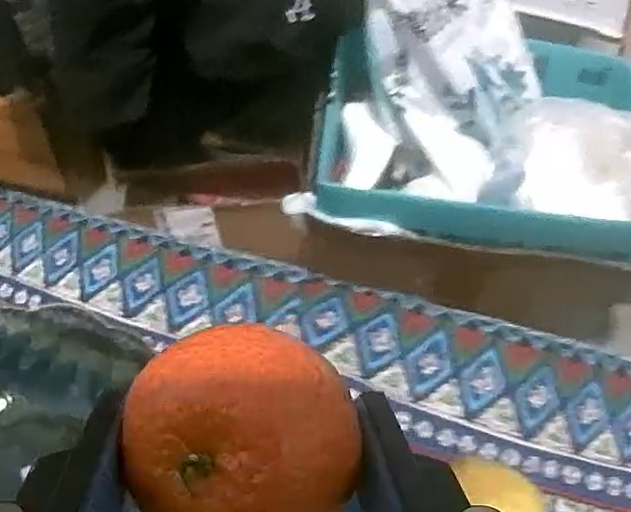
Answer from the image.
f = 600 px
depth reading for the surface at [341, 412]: 99 mm
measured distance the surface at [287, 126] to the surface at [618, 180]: 489 mm
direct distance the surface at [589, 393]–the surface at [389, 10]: 342 mm
